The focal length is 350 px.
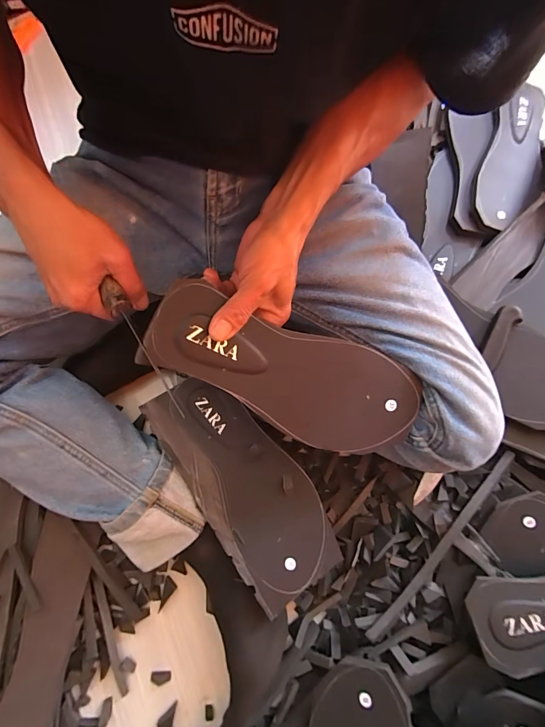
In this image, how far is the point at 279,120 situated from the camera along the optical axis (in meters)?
0.299

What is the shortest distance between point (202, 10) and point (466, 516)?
0.487 meters

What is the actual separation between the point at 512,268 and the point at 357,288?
24.9 cm

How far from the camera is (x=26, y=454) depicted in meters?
0.334

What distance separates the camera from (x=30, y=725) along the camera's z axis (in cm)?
34.4

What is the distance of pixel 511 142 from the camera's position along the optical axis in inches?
19.87

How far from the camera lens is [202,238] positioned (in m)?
0.369

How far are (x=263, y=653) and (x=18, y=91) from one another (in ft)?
1.844

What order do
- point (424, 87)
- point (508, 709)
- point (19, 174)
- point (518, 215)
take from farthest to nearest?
point (518, 215) → point (508, 709) → point (424, 87) → point (19, 174)

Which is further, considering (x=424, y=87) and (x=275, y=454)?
(x=275, y=454)

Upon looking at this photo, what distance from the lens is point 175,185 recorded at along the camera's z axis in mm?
347

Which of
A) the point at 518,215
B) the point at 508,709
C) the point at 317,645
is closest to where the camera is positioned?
the point at 508,709

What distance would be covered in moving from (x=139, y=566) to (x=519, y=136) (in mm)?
761

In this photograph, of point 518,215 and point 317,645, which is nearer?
point 317,645

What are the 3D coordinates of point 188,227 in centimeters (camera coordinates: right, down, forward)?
(-8.8, -14.2, 36.4)

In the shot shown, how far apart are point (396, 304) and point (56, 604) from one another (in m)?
0.478

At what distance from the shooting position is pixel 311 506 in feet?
1.233

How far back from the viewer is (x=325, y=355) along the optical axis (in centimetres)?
32.0

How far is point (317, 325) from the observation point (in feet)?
1.220

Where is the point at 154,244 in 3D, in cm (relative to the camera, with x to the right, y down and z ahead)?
(-12.5, -12.6, 37.1)

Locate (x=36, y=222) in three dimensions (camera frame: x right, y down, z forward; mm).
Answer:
(-174, -104, 258)

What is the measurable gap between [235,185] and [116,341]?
0.892ft

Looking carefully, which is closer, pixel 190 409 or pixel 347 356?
pixel 347 356
